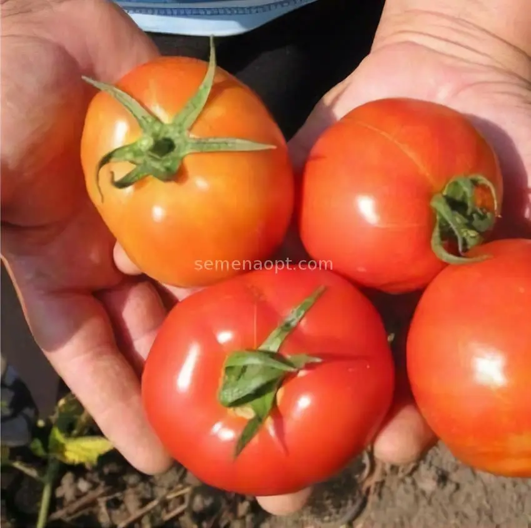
What's the camera depth reading for the tomato seen at (x=188, y=170)? Answer in a sentence. The tomato seen at (x=188, y=170) lies at roughly 372 millimetres from the camera.
What is the distance between the camera and the ripe red tomato seen at (x=303, y=396)? Answer in a sentence. From the viewpoint of this photo, the ripe red tomato seen at (x=303, y=396) is 372 millimetres away.
The green calyx seen at (x=167, y=136): more than 200 millimetres from the lens or not? Return a boolean. true
Camera-wise, pixel (x=115, y=39) or pixel (x=230, y=140), which is closer? Answer in a sentence. Between pixel (x=115, y=39) and pixel (x=230, y=140), the one more in the foreground is pixel (x=230, y=140).
900 millimetres: is pixel (x=225, y=176) farther than that from the camera? Return a boolean. false
Quick one: depth of pixel (x=511, y=67)? Answer in a sentence. Pixel (x=511, y=67) appears at a camera distance of 486 millimetres.
What distance separates the tomato seen at (x=188, y=170) from pixel (x=230, y=140)? Answer in a sentence. The segment joining the tomato seen at (x=188, y=170) and pixel (x=230, y=140) has a length of 18 millimetres.
